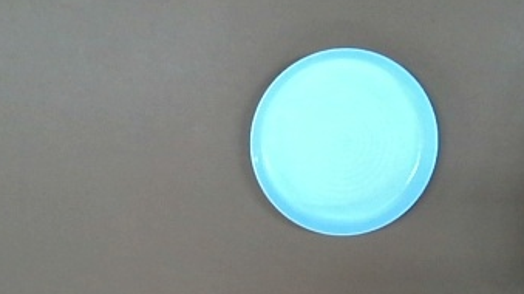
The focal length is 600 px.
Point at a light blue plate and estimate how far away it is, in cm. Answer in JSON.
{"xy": [343, 135], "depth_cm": 60.7}
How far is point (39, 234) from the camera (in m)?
0.65
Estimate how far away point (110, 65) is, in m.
0.62
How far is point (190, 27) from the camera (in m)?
0.60
